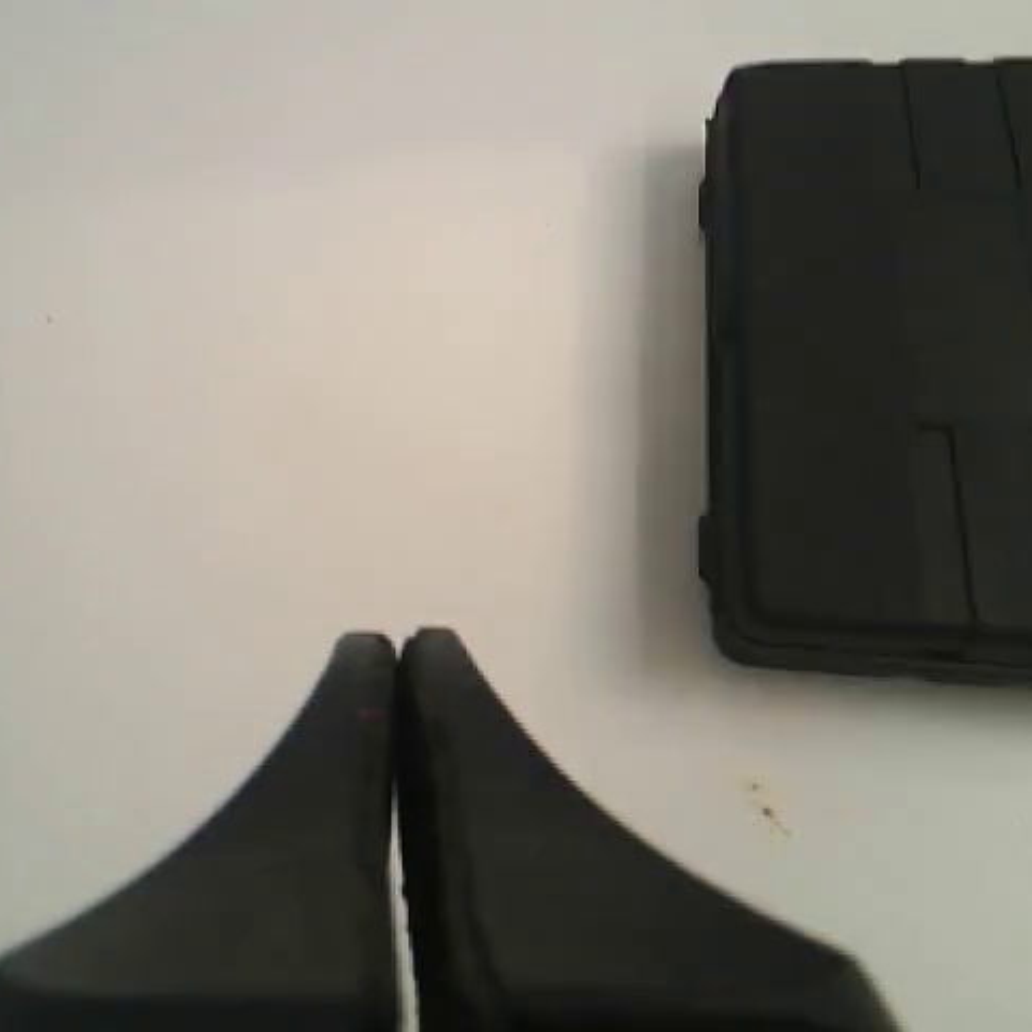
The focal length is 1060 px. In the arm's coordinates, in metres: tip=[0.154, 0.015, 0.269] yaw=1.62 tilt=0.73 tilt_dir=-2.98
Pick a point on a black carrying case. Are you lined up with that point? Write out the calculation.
Black carrying case: pixel (891, 205)
Spot straight below the gripper: (475, 840)
Offset right in the image ≈ 0.172 m
Offset up in the image ≈ 0.234 m
Image right, in the arm's axes = (cos(yaw), sin(yaw)) = (cos(1.62), sin(1.62)) = (-0.049, 0.999)
Image up, in the arm's axes = (-sin(yaw), cos(yaw)) = (-0.999, -0.049)
Move = offset right × image right + offset up × image up = 0.172 × (-0.049, 0.999) + 0.234 × (-0.999, -0.049) = (-0.242, 0.160) m
New position = tip + move = (0.154, 0.015) + (-0.242, 0.160) = (-0.088, 0.175) m
Distance to move = √((-0.242)² + 0.160²) = 0.290 m
Lined up (within 0.02 m)? 0.290 ≥ 0.02, so no
